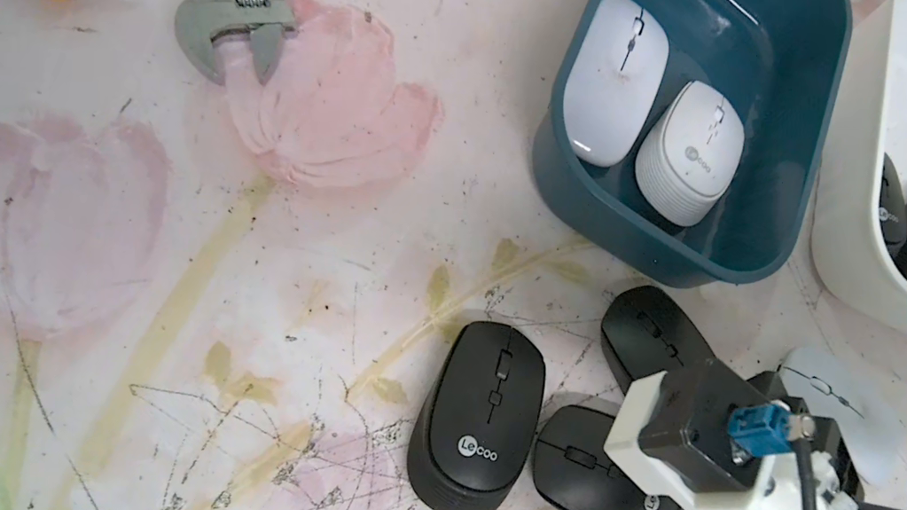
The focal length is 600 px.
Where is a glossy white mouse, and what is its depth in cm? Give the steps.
Pixel: (690, 153)
Edges: (654, 126), (730, 182)
Apparent size = √((730 - 654)² + (182 - 126)²) = 94 px
True size ≈ 5.8 cm
Distance from the camera = focal length × true size / apparent size = 600 × 5.8 / 94 = 37.0 cm
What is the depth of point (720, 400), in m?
0.189
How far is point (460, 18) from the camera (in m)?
0.362
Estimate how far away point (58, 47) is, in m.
0.280
